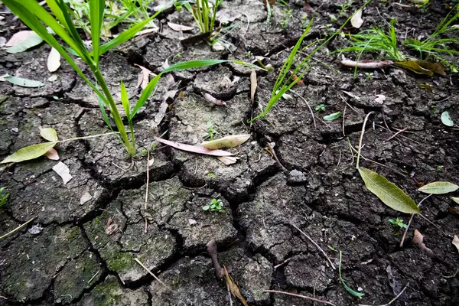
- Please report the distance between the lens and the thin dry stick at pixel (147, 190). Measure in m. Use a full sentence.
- Along the camera's viewing axis, the thin dry stick at pixel (147, 190) is 0.434 m out.
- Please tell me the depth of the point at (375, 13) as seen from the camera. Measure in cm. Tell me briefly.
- The point at (375, 13) is at a depth of 62.6 cm.
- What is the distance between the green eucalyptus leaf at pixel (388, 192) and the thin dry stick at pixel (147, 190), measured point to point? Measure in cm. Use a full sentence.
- The thin dry stick at pixel (147, 190) lies at a distance from the green eucalyptus leaf at pixel (388, 192) of about 27.9 cm.
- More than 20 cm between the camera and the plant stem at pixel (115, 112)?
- yes
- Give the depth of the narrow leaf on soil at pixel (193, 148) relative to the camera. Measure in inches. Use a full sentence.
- Looking through the camera, the narrow leaf on soil at pixel (193, 148) is about 18.1 in away.
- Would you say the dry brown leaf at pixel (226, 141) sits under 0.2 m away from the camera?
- no
